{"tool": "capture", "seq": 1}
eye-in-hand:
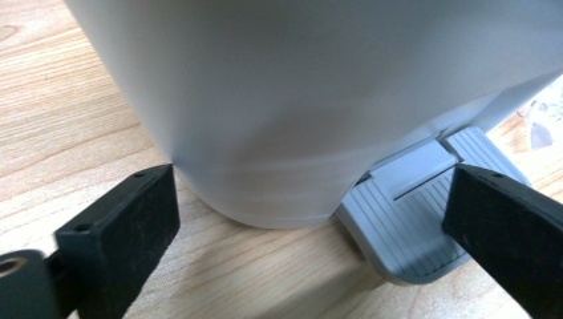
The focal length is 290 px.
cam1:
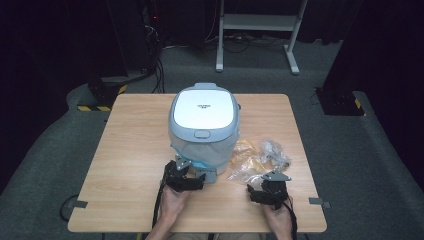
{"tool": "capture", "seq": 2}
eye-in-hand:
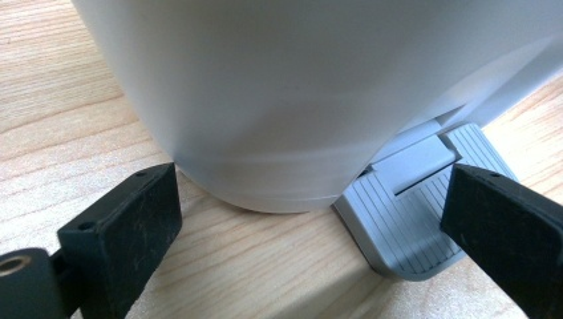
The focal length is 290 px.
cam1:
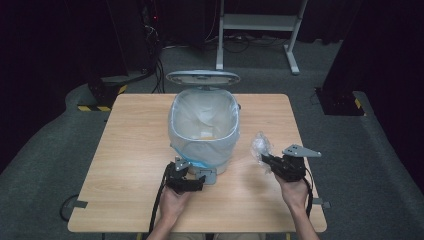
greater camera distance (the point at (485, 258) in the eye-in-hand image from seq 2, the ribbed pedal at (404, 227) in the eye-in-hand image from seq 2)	the ribbed pedal at (404, 227) in the eye-in-hand image from seq 2
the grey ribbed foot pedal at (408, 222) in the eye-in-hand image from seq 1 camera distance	9 cm
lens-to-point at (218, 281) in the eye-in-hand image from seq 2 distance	9 cm
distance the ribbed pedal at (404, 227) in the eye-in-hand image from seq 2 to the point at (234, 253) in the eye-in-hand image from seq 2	6 cm
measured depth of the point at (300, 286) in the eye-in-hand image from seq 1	11 cm
